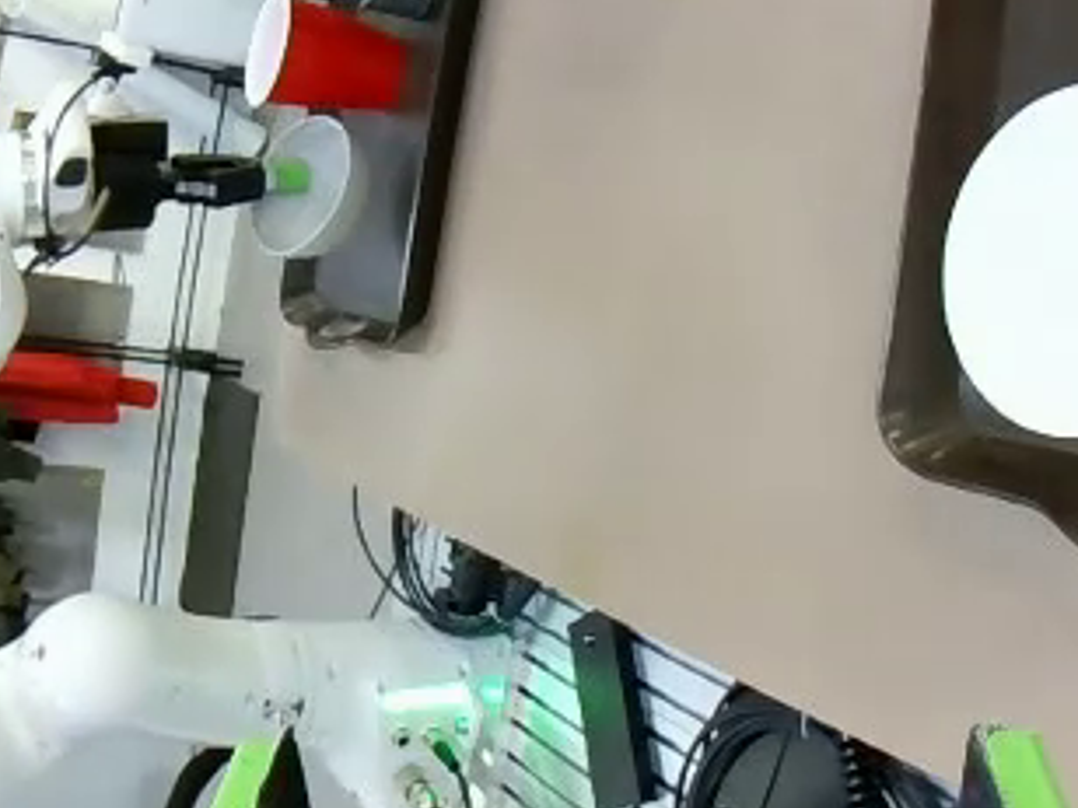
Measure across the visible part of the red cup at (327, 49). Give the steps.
True span ≈ 8.1 cm
Endpoints: (322, 110), (332, 9)
Span in pixels = √((332 − 322)² + (110 − 9)²) = 101 px
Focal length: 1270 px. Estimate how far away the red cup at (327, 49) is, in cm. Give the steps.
Depth = focal length × true span / span in pixels = 1270 × 8.1 / 101 = 101.9 cm
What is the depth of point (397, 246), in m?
0.974
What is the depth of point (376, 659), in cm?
106.7
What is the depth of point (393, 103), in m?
1.007
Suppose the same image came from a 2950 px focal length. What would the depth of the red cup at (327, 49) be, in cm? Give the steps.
Depth = focal length × true span / span in pixels = 2950 × 8.1 / 101 = 236.6 cm
